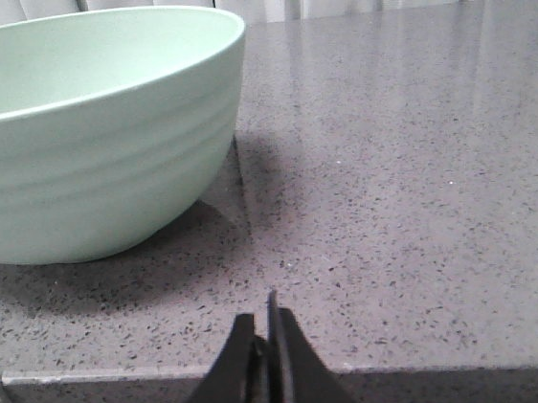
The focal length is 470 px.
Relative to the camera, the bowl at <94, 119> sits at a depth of 6.2 inches.
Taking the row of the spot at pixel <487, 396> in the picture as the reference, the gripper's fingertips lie above it.
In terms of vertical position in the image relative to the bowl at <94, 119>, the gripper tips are further down.
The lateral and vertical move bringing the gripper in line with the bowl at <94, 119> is 2.3 inches to the left and 1.8 inches up.
